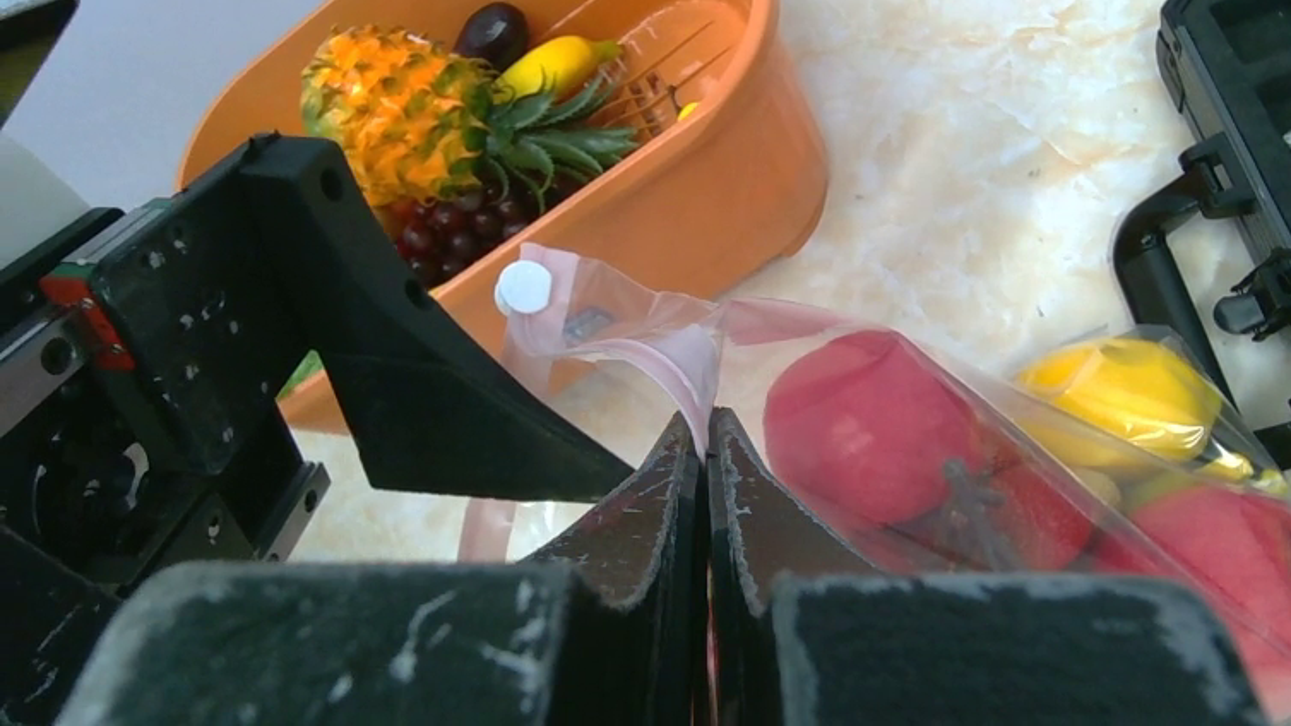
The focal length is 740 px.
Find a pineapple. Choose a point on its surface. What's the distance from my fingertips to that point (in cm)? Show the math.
Where the fingertips would meet: at (706, 422), depth ~ 14.9 cm
Pineapple: at (401, 100), depth ~ 40.3 cm
Ahead = object depth - fingertip depth = 40.3 - 14.9 = 25.4 cm
Right of the fingertips ~ -17.4 cm
Down from the fingertips ~ -14.1 cm
Straight-line distance = sqrt(ahead**2 + right**2 + down**2) = sqrt(25.4**2 + (-17.4)**2 + (-14.1)**2) = 33.9 cm
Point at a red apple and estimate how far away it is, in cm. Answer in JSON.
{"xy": [1242, 541], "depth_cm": 24.3}
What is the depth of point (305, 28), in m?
0.480
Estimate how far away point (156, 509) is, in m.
0.144
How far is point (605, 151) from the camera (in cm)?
45.8
